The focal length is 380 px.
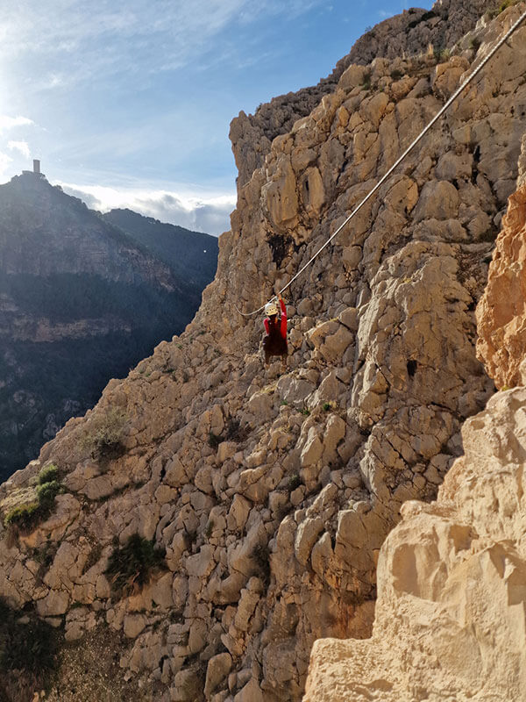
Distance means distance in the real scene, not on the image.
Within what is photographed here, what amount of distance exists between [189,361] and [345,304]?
26.4 ft

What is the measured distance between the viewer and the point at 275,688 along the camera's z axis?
7.73 metres

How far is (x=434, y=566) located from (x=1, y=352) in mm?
64550

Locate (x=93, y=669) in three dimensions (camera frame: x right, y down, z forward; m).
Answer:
(-4.68, 8.76, 10.38)

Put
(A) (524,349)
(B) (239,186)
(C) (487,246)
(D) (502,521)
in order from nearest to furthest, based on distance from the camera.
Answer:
(D) (502,521), (A) (524,349), (C) (487,246), (B) (239,186)

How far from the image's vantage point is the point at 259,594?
8.91 metres

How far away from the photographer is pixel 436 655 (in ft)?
9.71

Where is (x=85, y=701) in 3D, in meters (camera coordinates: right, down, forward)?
(-4.72, 9.31, 10.00)

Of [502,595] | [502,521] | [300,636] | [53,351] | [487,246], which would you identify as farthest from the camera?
[53,351]

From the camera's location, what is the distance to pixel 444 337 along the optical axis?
889 cm

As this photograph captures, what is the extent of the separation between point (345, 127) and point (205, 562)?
50.4 ft

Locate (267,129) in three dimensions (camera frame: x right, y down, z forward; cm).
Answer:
(31, -1427, 2425)

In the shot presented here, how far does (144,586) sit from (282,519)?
5286mm

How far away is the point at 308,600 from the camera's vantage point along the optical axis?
8148 millimetres

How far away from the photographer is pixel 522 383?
4.94 m

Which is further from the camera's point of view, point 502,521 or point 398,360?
point 398,360

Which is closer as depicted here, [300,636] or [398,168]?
[300,636]

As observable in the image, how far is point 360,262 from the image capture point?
12297mm

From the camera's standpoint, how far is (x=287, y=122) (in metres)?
24.0

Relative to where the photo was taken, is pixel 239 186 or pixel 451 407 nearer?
pixel 451 407

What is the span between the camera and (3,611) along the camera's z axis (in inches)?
472

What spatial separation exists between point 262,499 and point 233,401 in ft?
13.4

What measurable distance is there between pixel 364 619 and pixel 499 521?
19.0ft
